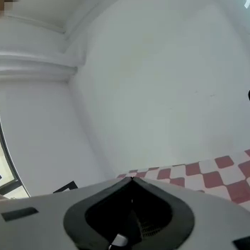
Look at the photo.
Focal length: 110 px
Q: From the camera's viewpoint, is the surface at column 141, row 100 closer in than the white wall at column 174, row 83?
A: no
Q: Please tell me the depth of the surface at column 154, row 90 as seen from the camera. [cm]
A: around 94.6 centimetres
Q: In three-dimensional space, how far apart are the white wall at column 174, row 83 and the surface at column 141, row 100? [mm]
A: around 348 millimetres
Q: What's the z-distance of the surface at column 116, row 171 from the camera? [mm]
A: around 1484 millimetres
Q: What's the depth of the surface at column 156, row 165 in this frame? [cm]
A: around 112.9 centimetres
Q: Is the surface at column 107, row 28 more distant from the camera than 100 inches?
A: no
